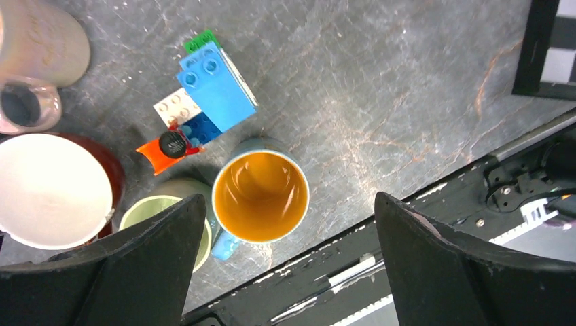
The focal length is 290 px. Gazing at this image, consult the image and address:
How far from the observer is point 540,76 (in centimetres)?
34.0

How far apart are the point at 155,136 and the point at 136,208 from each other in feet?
0.338

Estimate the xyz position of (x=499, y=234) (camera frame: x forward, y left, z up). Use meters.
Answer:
(0.415, -0.295, -0.101)

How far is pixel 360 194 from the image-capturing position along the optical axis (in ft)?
1.264

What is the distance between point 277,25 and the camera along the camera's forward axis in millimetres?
335

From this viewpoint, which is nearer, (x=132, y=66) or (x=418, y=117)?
(x=132, y=66)

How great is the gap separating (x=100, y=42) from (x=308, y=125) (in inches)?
9.83

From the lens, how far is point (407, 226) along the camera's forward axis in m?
0.106

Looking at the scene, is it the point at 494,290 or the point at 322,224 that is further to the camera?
the point at 322,224

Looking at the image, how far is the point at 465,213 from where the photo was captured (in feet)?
1.324

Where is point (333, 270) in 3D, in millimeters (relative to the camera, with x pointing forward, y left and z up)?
(402, -57, -146)

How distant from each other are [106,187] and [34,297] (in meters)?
0.255

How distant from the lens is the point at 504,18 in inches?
14.14

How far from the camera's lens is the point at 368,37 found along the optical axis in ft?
1.140

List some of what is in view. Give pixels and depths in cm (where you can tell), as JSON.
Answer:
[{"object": "pale green mug", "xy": [153, 210]}, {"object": "dark red mug", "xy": [51, 187], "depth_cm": 30.6}, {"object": "pink-beige mug", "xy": [34, 47], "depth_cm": 23.9}]

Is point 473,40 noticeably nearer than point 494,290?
No

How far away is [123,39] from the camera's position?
12.64 inches

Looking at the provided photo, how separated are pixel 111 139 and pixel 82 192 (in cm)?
6.6
